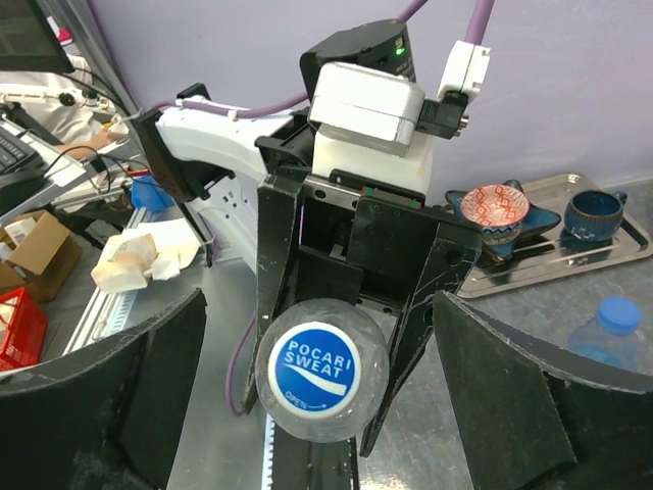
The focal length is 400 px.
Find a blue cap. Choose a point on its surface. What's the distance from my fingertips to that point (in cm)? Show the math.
Where the fingertips would meet: pixel (319, 301), depth ≈ 14.9 cm
Blue cap: pixel (617, 315), depth ≈ 36.9 cm
Forward = object depth - fingertip depth = 36.9 - 14.9 = 22.0 cm
Right of the fingertips ≈ 27.6 cm
Down from the fingertips ≈ 4.5 cm
Straight-line distance = √(forward² + right² + down²) = √(22.0² + 27.6² + 4.5²) = 35.6 cm
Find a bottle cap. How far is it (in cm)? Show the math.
Pixel: (313, 364)
Edge pixels: (314, 322), (314, 419)
Span in pixels = 419 - 322 = 97 px
Actual span ≈ 2.9 cm
Distance from the camera = focal length × actual span / span in pixels = 400 × 2.9 / 97 = 12.0 cm
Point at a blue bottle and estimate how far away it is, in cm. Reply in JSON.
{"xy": [606, 341], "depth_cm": 38.6}
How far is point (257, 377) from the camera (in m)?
0.17
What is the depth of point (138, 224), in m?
1.10
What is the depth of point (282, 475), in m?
0.55
